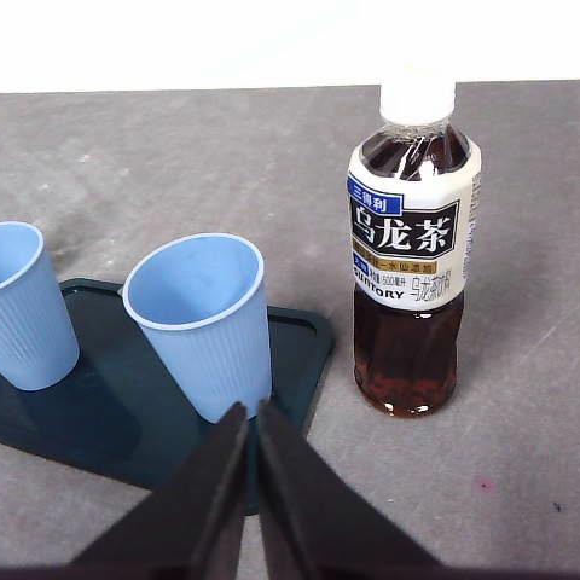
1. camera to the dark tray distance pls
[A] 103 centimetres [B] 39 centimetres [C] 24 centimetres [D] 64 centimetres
[B] 39 centimetres
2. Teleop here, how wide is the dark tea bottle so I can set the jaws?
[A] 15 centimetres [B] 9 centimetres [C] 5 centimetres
[C] 5 centimetres
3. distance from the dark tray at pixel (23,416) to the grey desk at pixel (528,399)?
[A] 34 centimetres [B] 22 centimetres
[A] 34 centimetres
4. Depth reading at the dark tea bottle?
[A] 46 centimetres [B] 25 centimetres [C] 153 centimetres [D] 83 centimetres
[B] 25 centimetres
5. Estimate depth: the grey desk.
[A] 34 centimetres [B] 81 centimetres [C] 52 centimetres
[A] 34 centimetres
